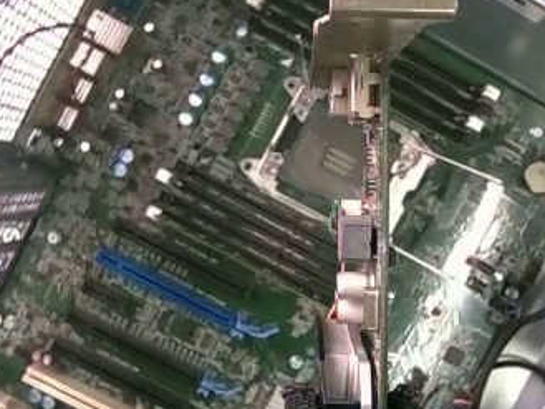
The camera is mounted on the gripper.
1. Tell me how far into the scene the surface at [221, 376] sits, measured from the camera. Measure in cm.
40.1 cm
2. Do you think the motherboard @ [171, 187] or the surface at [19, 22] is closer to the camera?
the surface at [19, 22]
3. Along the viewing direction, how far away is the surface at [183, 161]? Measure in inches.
15.2 in
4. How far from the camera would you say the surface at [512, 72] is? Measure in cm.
37.1 cm
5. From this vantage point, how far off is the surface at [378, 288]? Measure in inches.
5.7 in
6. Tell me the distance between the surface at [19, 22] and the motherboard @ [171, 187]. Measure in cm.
13.1 cm
